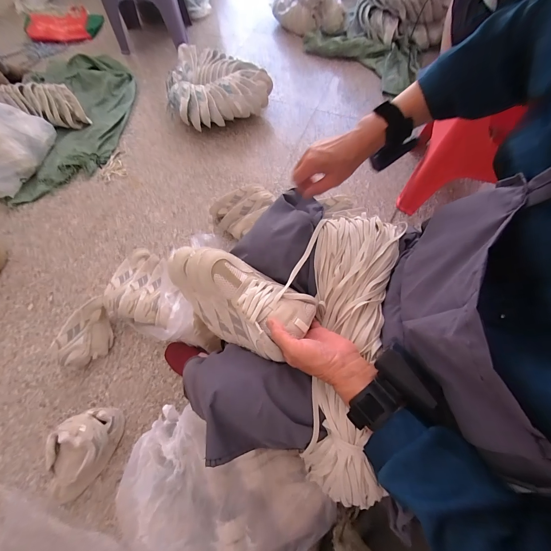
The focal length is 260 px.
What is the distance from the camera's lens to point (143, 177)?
113.2 cm

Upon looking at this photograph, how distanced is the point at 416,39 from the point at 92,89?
1.743 meters

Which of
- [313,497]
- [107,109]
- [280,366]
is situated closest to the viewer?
[280,366]

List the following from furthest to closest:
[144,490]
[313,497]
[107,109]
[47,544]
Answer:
[107,109]
[47,544]
[313,497]
[144,490]

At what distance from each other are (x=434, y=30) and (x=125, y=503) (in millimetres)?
2200

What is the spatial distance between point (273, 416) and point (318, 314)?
6.22 inches

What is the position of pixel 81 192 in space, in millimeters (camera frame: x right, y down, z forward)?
(-815, -349, 1094)

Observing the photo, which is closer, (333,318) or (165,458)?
(333,318)

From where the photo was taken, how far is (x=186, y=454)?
519mm

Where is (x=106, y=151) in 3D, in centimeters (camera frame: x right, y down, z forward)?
(-76.3, -56.2, 118.2)

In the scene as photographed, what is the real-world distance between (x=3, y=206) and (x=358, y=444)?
1.481 meters

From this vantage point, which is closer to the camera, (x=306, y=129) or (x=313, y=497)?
(x=313, y=497)

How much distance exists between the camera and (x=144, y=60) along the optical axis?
5.266 ft

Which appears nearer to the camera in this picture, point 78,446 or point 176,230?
point 78,446

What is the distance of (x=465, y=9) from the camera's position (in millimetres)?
1004

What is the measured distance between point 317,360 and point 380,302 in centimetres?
13.1

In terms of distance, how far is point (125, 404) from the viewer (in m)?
0.748

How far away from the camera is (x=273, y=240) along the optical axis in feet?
1.432

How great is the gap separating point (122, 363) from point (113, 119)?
1.236 meters

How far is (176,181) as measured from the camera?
1.132 meters

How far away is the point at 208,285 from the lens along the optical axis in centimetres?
39.7

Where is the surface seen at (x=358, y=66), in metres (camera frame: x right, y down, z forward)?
(0.452, -1.134, 1.417)

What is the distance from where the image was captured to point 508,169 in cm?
24.2
